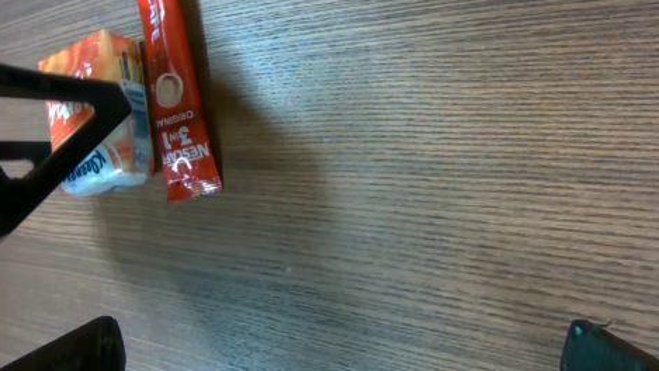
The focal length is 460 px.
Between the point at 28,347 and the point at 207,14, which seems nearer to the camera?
the point at 207,14

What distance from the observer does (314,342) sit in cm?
20.4

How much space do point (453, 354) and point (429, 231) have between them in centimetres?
4.8

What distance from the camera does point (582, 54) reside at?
147mm

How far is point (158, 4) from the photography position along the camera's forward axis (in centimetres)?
22.0

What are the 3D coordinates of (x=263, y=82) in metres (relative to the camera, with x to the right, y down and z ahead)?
(-0.030, -0.047, 0.208)

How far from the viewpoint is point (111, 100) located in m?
0.20

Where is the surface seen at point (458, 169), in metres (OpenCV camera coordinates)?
(0.048, -0.006, 0.169)

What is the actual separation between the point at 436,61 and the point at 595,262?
0.09 m

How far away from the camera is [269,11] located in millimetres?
204

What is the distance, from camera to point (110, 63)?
0.22 meters

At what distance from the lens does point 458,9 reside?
165 millimetres

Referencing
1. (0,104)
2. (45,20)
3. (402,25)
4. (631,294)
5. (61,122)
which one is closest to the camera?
(631,294)

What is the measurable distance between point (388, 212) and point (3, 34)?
292 mm

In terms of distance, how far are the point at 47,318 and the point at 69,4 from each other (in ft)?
0.65

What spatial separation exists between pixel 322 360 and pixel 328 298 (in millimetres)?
28

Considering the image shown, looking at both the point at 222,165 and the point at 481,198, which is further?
the point at 222,165

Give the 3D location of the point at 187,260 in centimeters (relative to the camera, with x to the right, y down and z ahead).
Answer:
(-7.3, 3.8, 23.7)

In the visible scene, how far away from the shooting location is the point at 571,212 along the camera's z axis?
152 mm

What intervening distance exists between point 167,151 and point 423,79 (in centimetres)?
12.9

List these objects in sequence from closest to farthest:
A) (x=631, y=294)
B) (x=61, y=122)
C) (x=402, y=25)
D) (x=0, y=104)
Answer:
(x=631, y=294) → (x=402, y=25) → (x=61, y=122) → (x=0, y=104)

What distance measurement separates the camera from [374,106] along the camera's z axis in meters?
0.18

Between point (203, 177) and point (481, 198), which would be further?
point (203, 177)
